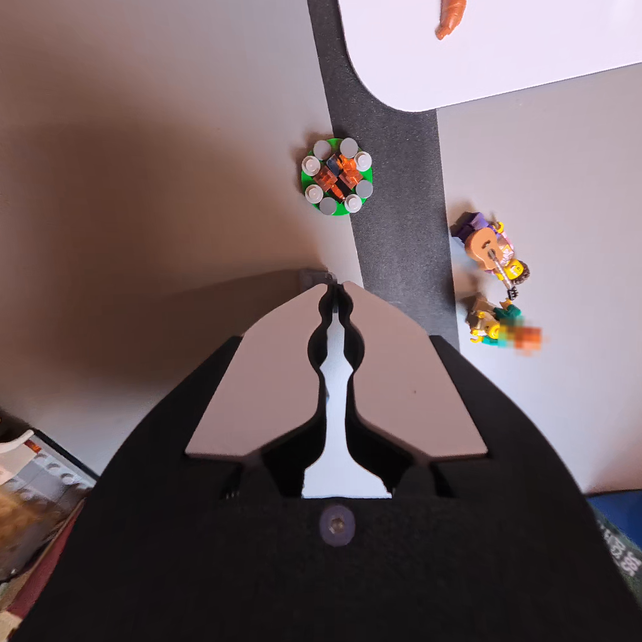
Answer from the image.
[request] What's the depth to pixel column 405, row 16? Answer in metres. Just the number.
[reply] 0.116
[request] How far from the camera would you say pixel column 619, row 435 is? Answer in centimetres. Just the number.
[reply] 21.4
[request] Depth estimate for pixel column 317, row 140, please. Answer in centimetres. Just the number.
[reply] 13.3
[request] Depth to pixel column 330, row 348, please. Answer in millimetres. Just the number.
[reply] 169
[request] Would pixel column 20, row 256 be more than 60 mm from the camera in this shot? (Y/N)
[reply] Y.
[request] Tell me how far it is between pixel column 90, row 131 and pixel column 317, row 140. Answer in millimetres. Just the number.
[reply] 90
